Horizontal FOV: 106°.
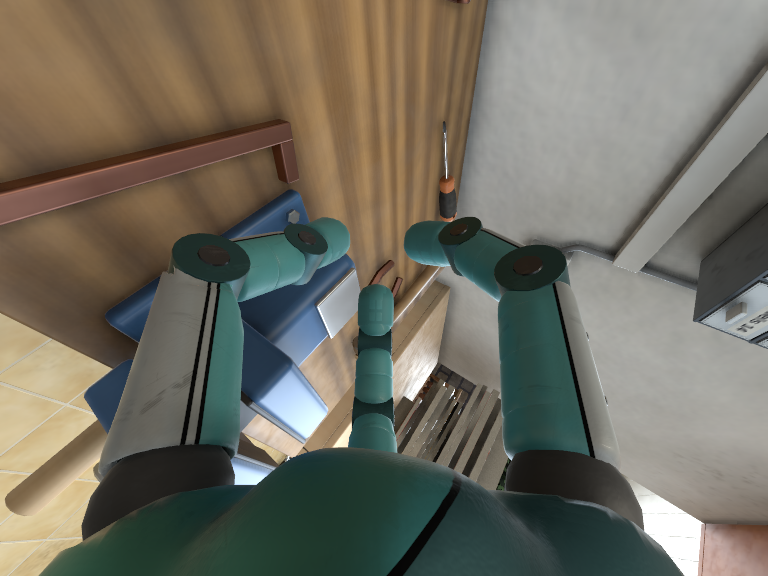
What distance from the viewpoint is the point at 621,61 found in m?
0.371

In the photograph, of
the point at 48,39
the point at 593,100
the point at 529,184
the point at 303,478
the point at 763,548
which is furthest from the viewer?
the point at 763,548

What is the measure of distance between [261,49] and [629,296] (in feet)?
2.316

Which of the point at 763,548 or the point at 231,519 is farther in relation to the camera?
the point at 763,548

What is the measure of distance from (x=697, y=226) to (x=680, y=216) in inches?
1.83

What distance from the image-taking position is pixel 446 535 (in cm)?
2.4

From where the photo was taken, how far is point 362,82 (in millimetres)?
287

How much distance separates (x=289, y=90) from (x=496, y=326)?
0.834 m

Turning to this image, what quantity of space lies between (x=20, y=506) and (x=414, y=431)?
2.816 feet

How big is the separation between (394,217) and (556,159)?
0.973 feet

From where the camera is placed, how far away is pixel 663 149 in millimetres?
402

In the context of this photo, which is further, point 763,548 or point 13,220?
point 763,548

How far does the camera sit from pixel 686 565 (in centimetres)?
127.1

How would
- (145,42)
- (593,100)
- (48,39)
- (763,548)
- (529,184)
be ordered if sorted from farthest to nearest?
1. (763,548)
2. (529,184)
3. (593,100)
4. (145,42)
5. (48,39)

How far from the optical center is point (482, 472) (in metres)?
0.848

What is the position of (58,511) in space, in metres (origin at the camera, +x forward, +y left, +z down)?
(1.103, 1.238, 0.850)

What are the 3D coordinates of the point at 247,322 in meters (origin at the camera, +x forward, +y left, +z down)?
(0.220, 0.104, 0.026)

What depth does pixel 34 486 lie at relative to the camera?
0.221m

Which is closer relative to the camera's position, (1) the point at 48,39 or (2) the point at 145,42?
(1) the point at 48,39

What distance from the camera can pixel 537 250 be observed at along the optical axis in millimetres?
82

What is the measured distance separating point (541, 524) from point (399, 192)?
43.6cm

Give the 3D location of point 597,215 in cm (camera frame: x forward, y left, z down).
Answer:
(51.0, -37.6, -12.8)

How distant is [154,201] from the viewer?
0.189 meters
